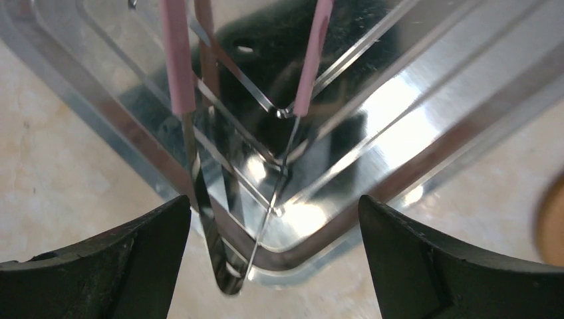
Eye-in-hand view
**Question:** Compute the depth of the orange coaster at pixel 551,212 in camera coordinates. [mm] Roughly is fine. Tell me briefly.
**Answer:** 162 mm.

**Question:** what sideways move puts the gripper in line with the metal tray at pixel 441,69, in mm? Roughly is fine. Tell me briefly.
**Answer:** Estimate: 91 mm right.

**Question:** What lateral offset do the fingertips have to make up to be aligned with the orange coaster at pixel 551,212, in mm? Roughly is fine. Tell me briefly.
**Answer:** 158 mm right, roughly.

